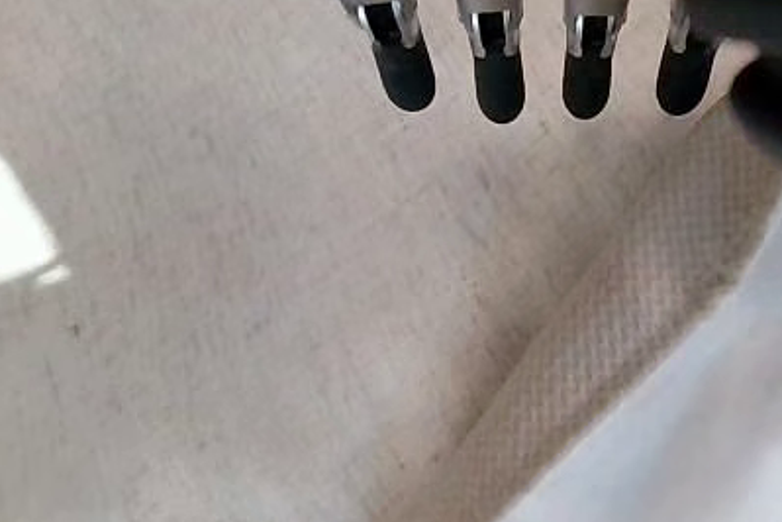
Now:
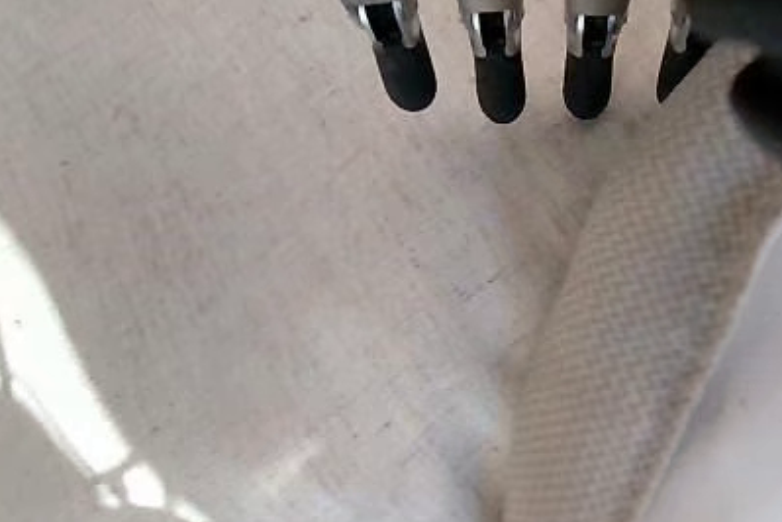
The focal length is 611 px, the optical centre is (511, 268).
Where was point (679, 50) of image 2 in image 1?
on the gripper
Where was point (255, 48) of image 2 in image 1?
[334, 81]
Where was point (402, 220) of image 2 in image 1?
[465, 255]
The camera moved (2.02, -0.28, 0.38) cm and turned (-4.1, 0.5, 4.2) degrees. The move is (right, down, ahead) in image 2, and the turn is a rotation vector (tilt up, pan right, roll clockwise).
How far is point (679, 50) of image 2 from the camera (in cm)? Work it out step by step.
Same point in image 1: it moves with the camera, so can't triangulate
Depth ≈ 17.2 cm
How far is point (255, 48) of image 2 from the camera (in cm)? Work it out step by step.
Same point in image 1: (334, 81)
Lens distortion: small
Without the rotation = (334, 81) rotated by (4.1, -0.5, -4.2) degrees = (309, 46)
Parallax in x = 309 − 255 = 54 px
Pixels from centre = 309 − 511 = -202 px
Depth = (focal length × move right − pixels from centre × move ahead) ÷ parallax = (611 × 2.02 − (-202) × 0.38) ÷ 54 = (1234.22 − (-76.76)) ÷ 54 = 1310.98 ÷ 54 = 24.3 cm
